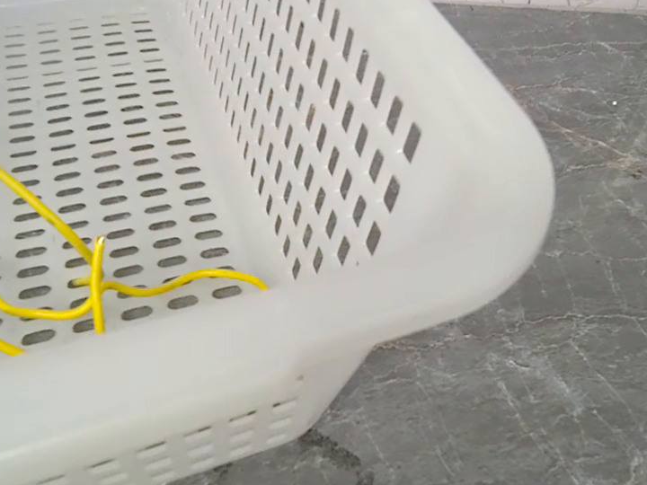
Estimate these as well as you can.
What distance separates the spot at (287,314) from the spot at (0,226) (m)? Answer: about 0.188 metres
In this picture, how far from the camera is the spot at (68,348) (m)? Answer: about 0.082 metres
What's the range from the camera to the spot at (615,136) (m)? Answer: about 0.308 metres
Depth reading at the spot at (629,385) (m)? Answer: about 0.205 metres
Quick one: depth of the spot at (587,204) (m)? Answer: about 0.270 metres
